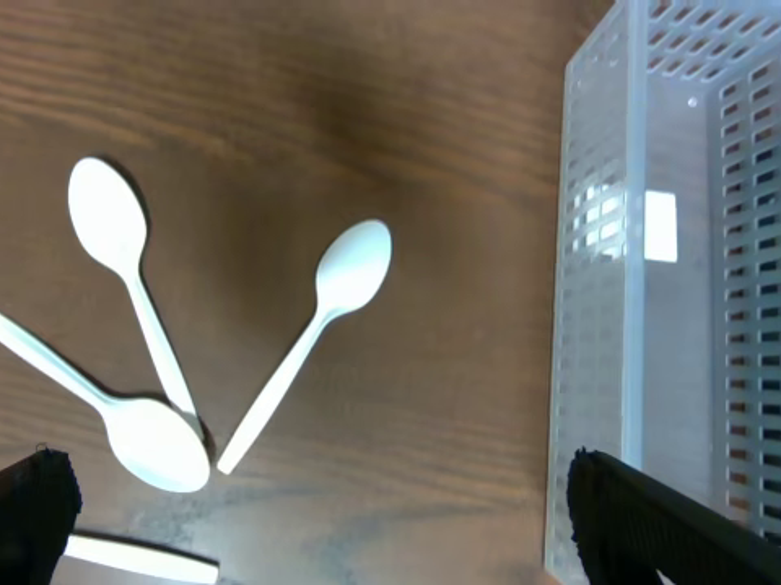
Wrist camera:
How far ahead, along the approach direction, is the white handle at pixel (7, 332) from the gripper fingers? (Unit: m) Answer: Approximately 0.18 metres.
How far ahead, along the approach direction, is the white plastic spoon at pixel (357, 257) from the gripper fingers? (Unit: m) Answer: Approximately 0.22 metres.
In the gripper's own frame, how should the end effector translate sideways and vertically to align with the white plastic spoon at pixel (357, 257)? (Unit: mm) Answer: It's 24 millimetres right and 47 millimetres down.
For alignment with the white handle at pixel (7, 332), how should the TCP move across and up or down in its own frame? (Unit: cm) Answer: Go 17 centimetres left and 8 centimetres down.
